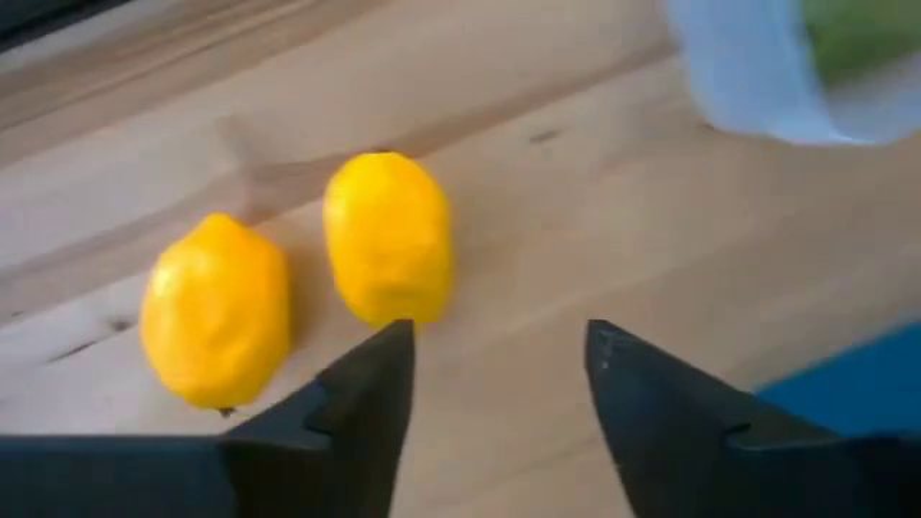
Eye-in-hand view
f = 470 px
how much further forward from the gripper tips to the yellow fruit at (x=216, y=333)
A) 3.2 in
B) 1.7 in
B
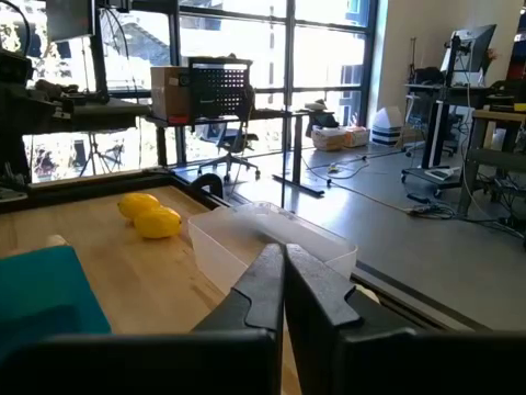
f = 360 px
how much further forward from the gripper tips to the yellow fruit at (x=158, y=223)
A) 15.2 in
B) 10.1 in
A
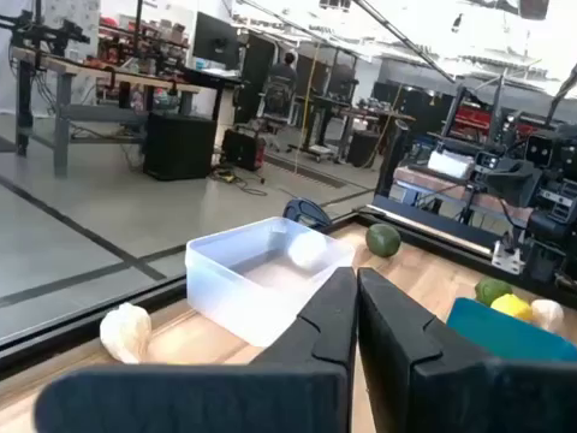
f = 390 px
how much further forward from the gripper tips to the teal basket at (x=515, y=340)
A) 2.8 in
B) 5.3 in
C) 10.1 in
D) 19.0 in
C
